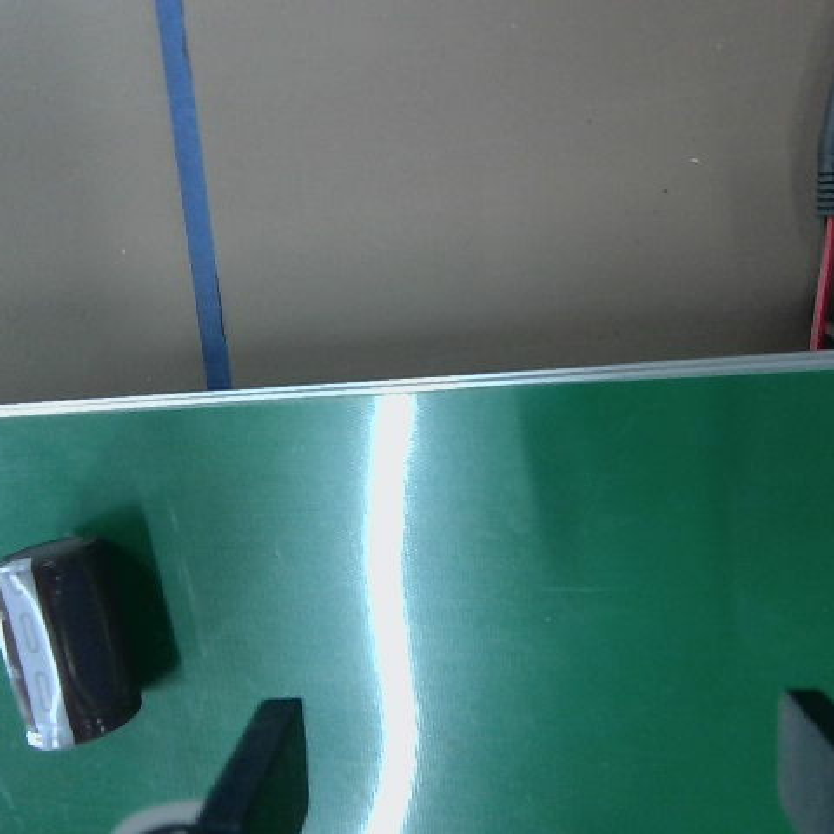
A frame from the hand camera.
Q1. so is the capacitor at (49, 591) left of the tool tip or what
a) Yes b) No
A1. a

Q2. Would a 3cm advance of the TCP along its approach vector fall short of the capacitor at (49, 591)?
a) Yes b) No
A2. a

